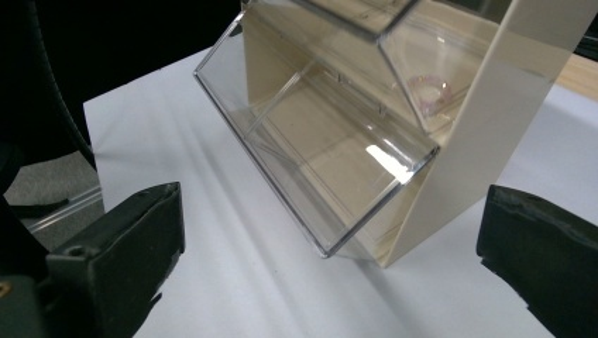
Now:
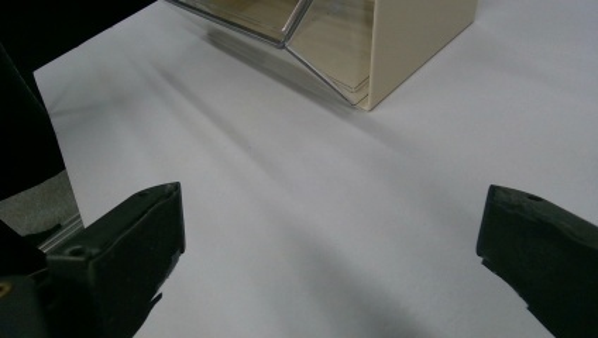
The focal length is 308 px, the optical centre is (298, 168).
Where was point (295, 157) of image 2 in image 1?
[314, 297]
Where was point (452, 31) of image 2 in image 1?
[470, 204]
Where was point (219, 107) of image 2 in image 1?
[252, 212]
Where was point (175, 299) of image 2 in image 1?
out of view
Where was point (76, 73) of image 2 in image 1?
[123, 117]
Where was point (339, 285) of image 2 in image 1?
out of view
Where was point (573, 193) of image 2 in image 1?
out of view
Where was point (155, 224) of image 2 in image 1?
on the gripper
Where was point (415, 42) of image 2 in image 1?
[435, 221]
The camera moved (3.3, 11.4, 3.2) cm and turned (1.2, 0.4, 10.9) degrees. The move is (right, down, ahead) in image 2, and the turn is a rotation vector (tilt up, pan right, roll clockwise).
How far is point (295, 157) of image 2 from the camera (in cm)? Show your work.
In image 1: (314, 297)
Lens distortion: small
With the camera's turn undone = (314, 297) rotated by (-1.2, -0.4, -10.9) degrees = (337, 299)
Parallax in y = 299 - 157 = 142 px
Pixels from centre = 299 - 168 = 131 px
Depth = (focal length * move down - pixels from centre * move ahead) / parallax = (308 * 11.4 - 131 * 3.2) / 142 = (3511.2 - 419.2) / 142 = 3092 / 142 = 21.8 cm
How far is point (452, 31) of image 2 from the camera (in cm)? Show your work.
In image 1: (470, 204)
Lens distortion: small
With the camera's turn undone = (470, 204) rotated by (-1.2, -0.4, -10.9) degrees = (472, 177)
Parallax in y = 177 - 31 = 146 px
Pixels from centre = 177 - 168 = 9 px
Depth = (focal length * move down - pixels from centre * move ahead) / parallax = (308 * 11.4 - 9 * 3.2) / 146 = (3511.2 - 28.8) / 146 = 3482.4 / 146 = 23.9 cm
